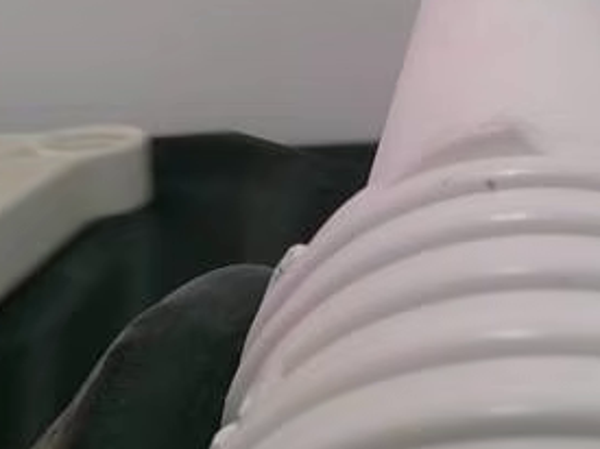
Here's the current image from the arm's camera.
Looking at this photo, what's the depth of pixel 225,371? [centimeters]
about 7.2 cm
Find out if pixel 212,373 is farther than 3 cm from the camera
yep
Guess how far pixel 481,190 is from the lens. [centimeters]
about 6.6 cm
